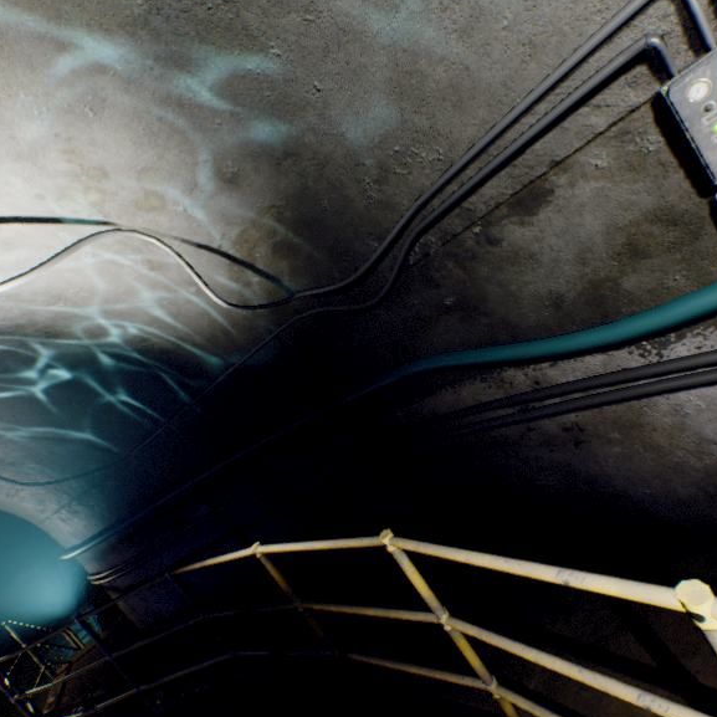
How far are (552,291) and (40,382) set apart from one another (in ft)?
15.3

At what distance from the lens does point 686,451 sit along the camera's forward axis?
82.9 inches

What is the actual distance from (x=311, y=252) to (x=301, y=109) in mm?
937

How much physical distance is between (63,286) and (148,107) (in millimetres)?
1773

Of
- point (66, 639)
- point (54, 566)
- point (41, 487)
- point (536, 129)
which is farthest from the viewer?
point (54, 566)

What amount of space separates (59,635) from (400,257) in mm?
16312

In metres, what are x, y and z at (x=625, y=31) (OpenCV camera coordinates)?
(0.91, -1.11, 1.34)

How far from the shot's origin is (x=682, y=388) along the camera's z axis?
1857 millimetres

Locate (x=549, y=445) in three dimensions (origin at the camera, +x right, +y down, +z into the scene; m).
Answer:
(1.34, 0.61, 2.72)

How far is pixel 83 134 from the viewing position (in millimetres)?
2009

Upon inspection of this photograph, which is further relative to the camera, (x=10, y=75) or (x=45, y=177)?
(x=45, y=177)

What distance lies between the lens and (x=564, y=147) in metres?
1.68

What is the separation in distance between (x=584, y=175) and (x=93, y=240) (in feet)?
8.98

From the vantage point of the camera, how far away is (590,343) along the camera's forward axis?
198 centimetres

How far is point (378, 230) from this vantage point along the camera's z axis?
8.08 ft

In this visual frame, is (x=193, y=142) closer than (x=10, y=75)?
No

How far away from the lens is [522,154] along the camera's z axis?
1.78 m

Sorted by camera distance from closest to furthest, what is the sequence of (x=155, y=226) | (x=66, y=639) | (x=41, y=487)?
1. (x=155, y=226)
2. (x=41, y=487)
3. (x=66, y=639)

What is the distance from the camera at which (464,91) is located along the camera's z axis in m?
1.68

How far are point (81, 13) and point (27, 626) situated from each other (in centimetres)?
1743

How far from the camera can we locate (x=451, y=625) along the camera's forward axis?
185 centimetres

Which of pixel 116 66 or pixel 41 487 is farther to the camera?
pixel 41 487

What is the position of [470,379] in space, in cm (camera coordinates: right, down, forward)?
(81, 15, 282)
